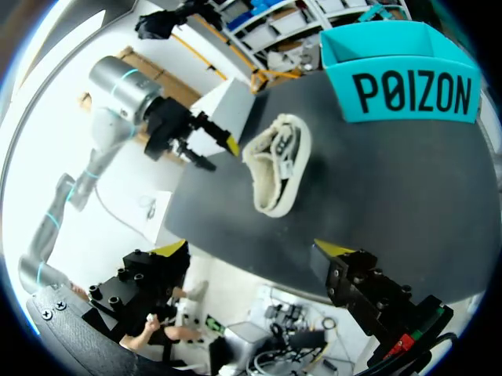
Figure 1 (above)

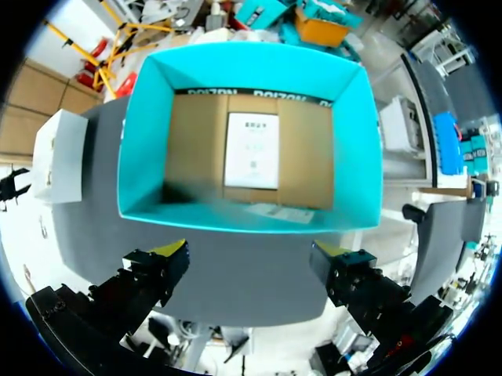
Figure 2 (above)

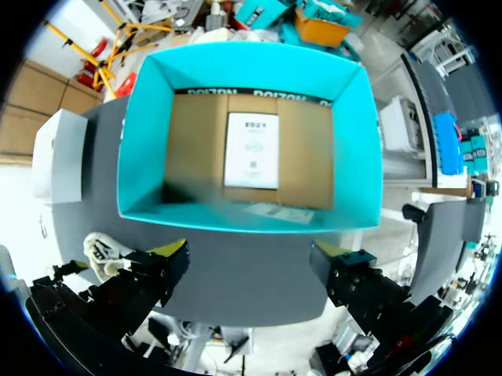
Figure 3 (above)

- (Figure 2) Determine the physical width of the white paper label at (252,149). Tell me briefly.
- Roughly 11.2 centimetres.
